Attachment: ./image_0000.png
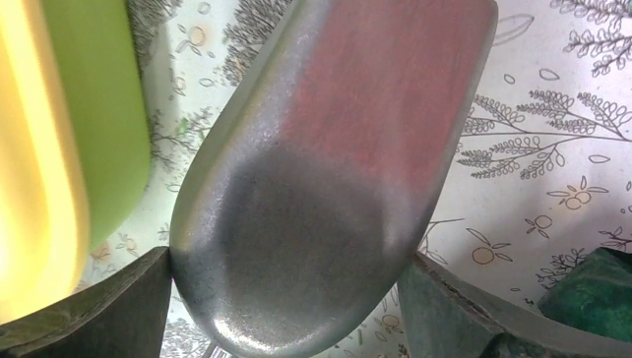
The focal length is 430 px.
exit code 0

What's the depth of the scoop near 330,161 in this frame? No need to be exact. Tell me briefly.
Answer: That's 5 inches.
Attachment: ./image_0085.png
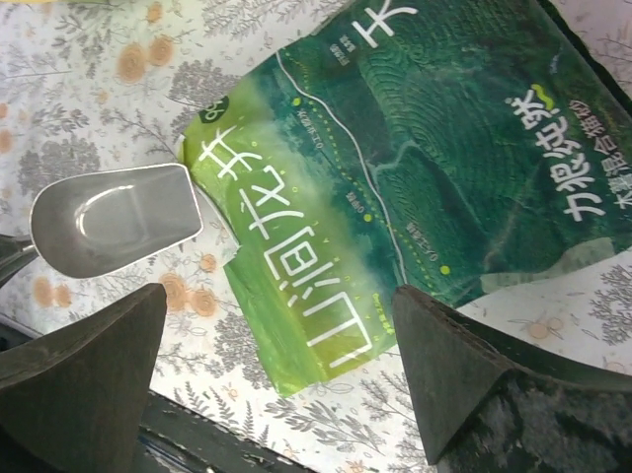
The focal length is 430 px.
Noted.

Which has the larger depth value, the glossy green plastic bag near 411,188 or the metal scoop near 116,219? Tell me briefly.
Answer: It would be the metal scoop.
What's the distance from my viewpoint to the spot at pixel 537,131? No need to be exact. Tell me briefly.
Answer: I'd estimate 8 inches.
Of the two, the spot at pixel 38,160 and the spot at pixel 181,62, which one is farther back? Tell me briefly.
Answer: I think the spot at pixel 38,160.
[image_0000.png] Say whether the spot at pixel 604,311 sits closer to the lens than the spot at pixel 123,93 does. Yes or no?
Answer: Yes
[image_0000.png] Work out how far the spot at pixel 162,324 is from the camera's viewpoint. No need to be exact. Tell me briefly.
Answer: 5 inches or so.
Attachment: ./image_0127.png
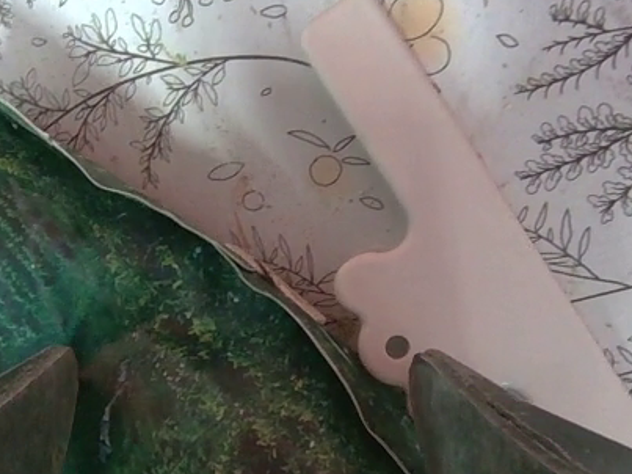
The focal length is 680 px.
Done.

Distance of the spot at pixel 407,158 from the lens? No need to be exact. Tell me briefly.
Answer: 7 inches or so.
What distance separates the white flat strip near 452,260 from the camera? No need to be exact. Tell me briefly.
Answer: Maybe 6 inches.
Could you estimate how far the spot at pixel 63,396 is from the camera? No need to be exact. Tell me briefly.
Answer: That's 5 inches.
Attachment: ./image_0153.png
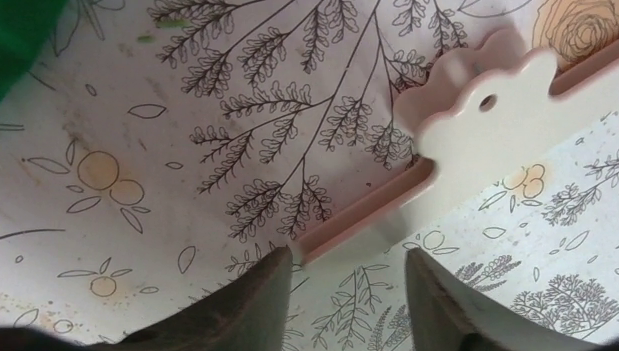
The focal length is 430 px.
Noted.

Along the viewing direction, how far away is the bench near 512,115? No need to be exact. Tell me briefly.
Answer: Approximately 5 inches.
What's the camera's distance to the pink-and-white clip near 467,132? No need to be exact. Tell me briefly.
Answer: Its depth is about 5 inches.
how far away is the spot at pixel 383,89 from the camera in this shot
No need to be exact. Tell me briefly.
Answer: That's 5 inches.
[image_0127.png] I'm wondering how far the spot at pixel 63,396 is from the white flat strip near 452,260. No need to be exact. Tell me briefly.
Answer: 4 inches or so.
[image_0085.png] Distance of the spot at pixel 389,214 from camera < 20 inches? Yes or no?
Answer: Yes
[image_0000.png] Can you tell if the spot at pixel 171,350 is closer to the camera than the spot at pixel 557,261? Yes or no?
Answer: No
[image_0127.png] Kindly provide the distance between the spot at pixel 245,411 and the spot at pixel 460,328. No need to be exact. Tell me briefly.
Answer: Estimated: 2 inches.
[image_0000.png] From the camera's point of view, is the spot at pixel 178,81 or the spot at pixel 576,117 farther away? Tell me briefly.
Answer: The spot at pixel 178,81 is further away.
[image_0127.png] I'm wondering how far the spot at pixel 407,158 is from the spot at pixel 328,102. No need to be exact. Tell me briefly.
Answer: Approximately 1 inch.
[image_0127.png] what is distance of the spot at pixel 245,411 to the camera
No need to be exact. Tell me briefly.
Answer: Roughly 5 inches from the viewpoint.
